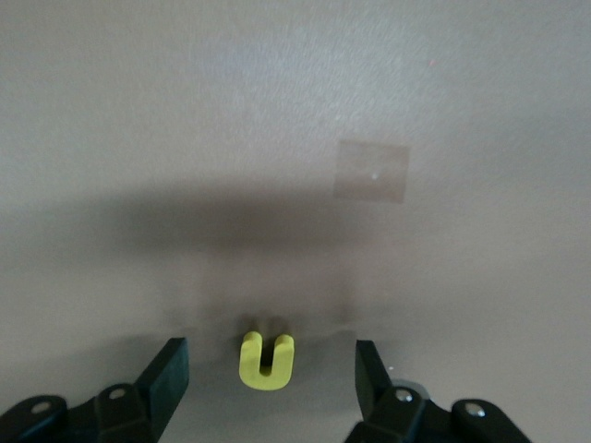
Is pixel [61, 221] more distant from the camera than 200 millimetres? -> no
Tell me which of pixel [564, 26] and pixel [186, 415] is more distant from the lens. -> pixel [186, 415]
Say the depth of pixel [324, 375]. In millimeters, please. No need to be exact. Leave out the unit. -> 169
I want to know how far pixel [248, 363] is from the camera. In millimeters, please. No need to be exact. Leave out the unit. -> 160
